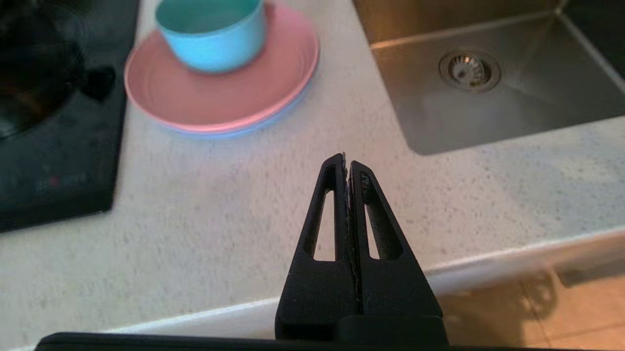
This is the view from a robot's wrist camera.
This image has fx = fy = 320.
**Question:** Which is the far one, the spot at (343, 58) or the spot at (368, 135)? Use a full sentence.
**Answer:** For the spot at (343, 58) versus the spot at (368, 135), the deeper object is the spot at (343, 58).

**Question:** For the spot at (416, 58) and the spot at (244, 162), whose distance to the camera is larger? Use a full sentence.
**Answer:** Comparing the spot at (244, 162) and the spot at (416, 58), the more distant object is the spot at (416, 58).

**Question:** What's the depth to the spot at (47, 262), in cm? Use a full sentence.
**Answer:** The range from the camera to the spot at (47, 262) is 28.4 centimeters.

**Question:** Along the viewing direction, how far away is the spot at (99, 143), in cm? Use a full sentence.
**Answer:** The distance from the camera to the spot at (99, 143) is 33.9 centimeters.

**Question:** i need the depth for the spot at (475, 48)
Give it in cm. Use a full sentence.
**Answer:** In camera coordinates, the spot at (475, 48) has a depth of 63.2 centimeters.

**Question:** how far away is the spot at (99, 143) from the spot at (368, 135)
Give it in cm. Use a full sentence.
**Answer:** The spot at (368, 135) and the spot at (99, 143) are 28.7 centimeters apart.

